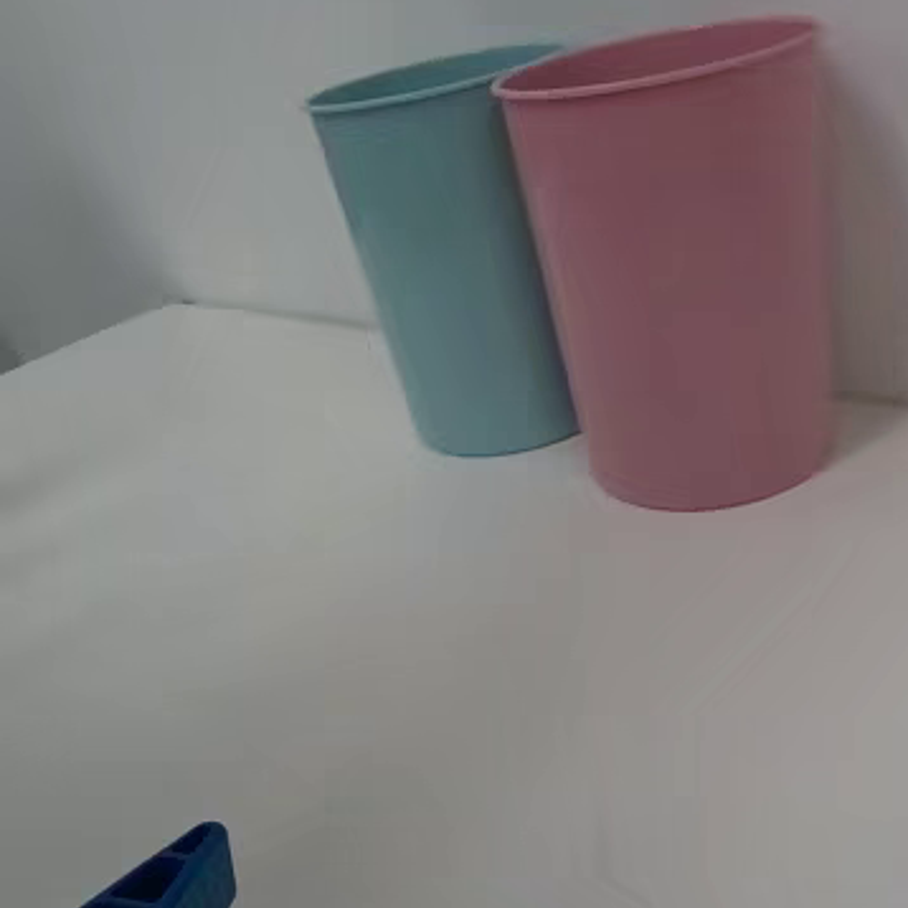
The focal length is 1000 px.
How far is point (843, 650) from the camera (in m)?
0.434
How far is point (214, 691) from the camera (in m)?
0.493
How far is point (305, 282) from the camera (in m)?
0.945
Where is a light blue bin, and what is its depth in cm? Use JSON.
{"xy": [455, 252], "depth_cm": 57.5}
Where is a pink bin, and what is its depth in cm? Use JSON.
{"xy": [681, 262], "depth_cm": 47.8}
